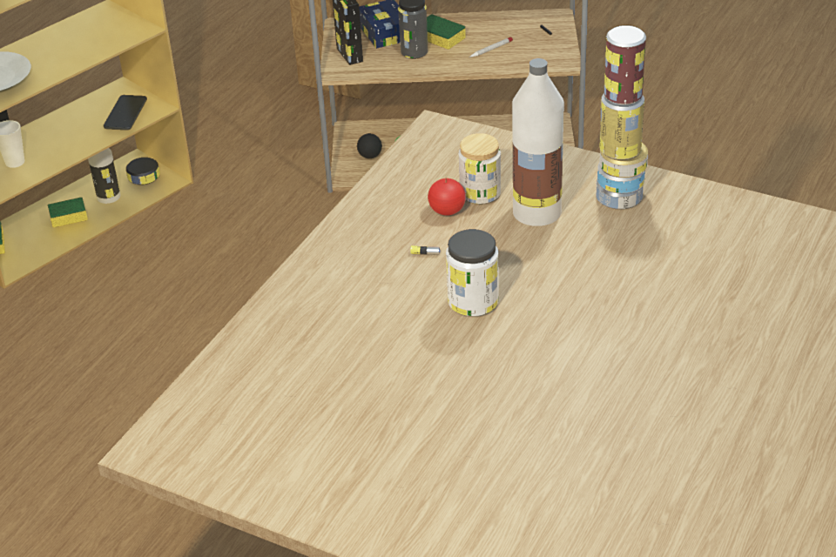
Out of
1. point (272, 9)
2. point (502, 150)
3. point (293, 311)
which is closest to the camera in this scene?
point (293, 311)

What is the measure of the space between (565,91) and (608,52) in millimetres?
1645

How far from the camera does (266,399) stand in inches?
93.35

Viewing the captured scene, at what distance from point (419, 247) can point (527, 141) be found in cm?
26.5

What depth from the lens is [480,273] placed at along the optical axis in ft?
8.02

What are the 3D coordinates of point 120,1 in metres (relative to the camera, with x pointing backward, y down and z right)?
(-3.720, -0.687, -0.736)

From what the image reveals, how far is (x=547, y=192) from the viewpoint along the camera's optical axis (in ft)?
8.69

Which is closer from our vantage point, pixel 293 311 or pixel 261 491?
pixel 261 491

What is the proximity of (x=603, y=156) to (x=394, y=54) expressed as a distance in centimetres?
118.4

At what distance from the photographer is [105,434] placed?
3207 millimetres

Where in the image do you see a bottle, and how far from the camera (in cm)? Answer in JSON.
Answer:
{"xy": [537, 148], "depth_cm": 258.6}

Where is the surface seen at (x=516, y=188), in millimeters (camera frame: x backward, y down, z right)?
(-2666, -160, 175)

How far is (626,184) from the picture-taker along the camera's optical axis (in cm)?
267.9

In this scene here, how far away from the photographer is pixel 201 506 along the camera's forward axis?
221.3 cm

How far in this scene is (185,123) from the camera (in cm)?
414.3

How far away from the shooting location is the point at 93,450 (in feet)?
10.41

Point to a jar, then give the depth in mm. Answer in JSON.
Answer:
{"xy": [472, 272], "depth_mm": 2440}

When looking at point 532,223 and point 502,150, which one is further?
point 502,150

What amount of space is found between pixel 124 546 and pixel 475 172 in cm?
102.3
